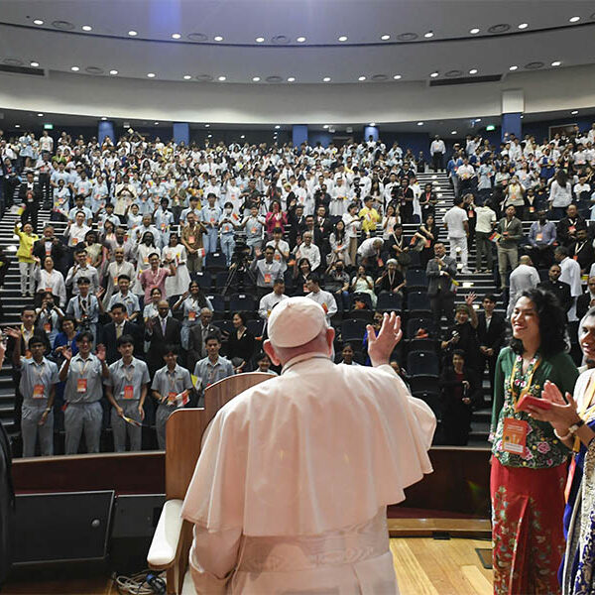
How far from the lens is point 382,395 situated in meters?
1.62

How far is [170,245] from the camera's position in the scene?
9.53m

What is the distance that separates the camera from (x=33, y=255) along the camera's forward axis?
919 cm

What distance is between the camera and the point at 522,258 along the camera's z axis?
27.5 ft

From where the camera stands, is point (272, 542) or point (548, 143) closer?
point (272, 542)

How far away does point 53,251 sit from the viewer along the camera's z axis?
9.05 m

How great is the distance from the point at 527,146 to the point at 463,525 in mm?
15137

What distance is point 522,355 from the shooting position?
2684 mm

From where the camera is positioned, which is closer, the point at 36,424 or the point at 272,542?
the point at 272,542

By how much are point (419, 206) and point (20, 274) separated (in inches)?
326

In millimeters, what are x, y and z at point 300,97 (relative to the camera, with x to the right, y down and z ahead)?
(140, -8081, 22906)

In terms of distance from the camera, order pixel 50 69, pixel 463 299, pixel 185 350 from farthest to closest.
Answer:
1. pixel 50 69
2. pixel 463 299
3. pixel 185 350

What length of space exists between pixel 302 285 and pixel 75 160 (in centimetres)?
1007

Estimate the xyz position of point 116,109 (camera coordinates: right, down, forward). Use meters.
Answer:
(-7.10, -7.37, 22.22)

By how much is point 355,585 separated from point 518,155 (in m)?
16.9

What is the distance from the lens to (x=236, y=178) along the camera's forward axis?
1516 centimetres

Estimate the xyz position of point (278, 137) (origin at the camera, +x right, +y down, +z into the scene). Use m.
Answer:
(-0.84, -6.99, 24.73)

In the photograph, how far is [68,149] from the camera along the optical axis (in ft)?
52.0

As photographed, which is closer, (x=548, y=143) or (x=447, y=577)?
(x=447, y=577)

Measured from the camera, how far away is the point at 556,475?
2.47 metres

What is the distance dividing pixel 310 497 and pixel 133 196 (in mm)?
11917

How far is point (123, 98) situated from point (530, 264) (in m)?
18.8

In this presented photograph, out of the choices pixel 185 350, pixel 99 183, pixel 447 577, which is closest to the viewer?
pixel 447 577
